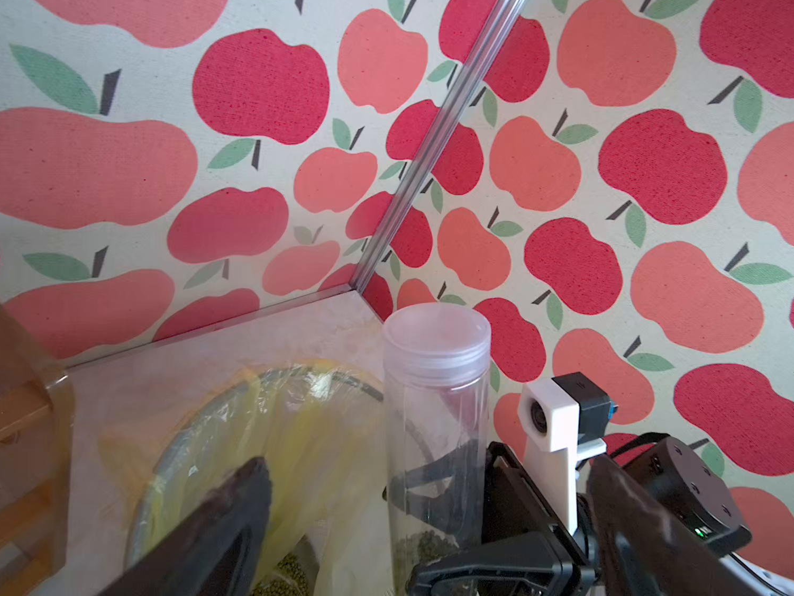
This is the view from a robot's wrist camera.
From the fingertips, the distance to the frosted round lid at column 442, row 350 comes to 7 centimetres.
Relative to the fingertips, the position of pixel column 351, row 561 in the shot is lower.
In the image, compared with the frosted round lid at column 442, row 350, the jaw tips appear lower.
